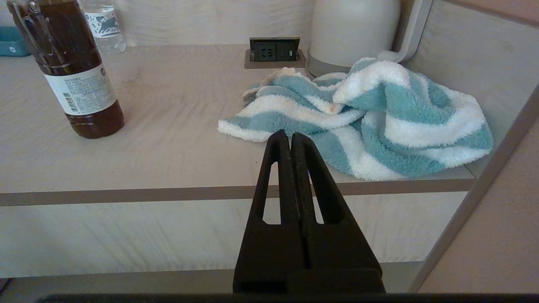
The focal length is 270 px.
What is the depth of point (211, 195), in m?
0.297
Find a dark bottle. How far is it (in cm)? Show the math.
Location: (49, 19)
Edges: (44, 74), (97, 49)
Span in pixels = sqrt((97 - 44)^2 + (74 - 49)^2) = 59 px
Physical span: about 6.5 cm
Depth = focal length * physical span / span in pixels = 270 * 6.5 / 59 = 29.7 cm
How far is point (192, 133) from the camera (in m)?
0.370
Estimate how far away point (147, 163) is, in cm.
32.1
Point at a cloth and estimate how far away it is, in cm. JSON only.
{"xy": [396, 127], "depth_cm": 22.5}
